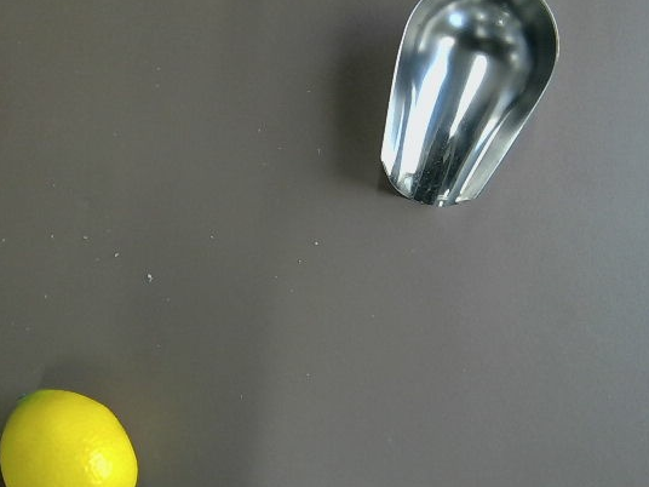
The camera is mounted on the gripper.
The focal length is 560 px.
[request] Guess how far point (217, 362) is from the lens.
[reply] The camera is separated from point (217, 362) by 376 mm.
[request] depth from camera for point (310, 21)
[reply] The estimated depth of point (310, 21) from the camera is 389 mm.
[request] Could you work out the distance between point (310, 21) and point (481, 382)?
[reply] Point (310, 21) and point (481, 382) sit about 273 mm from each other.
